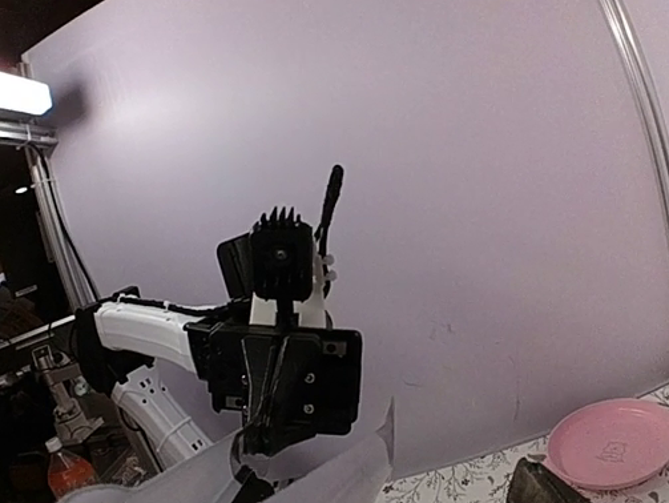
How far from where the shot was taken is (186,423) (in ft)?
1.741

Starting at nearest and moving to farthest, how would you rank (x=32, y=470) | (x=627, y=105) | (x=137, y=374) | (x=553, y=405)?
(x=137, y=374), (x=627, y=105), (x=553, y=405), (x=32, y=470)

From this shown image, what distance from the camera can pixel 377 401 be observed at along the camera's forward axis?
715mm

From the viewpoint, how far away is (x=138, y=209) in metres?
0.705

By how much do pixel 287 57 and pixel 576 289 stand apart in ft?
1.923

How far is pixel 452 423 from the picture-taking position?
0.709 metres

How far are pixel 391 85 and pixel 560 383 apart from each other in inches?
22.05

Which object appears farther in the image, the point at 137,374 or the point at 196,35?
the point at 196,35

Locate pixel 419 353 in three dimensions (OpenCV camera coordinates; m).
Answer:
(0.135, 0.161, 0.699)

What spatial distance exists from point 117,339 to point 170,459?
17.0 cm

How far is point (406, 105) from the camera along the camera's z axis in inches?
25.58

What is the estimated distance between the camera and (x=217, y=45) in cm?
65.8

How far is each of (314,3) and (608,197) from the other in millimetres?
560

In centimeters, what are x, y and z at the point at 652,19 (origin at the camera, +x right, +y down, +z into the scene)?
(49.0, -36.2, 51.9)

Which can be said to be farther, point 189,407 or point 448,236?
point 189,407

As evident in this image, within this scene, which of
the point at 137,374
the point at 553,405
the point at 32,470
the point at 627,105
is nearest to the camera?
the point at 137,374

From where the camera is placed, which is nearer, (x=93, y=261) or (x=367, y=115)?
(x=367, y=115)

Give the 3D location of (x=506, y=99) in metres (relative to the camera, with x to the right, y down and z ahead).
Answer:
(0.262, -0.234, 0.636)

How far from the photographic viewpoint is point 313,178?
677mm

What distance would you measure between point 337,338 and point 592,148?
1.902 feet

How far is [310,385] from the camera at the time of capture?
0.908ft

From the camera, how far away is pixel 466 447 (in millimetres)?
712

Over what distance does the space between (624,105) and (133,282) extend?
0.879m
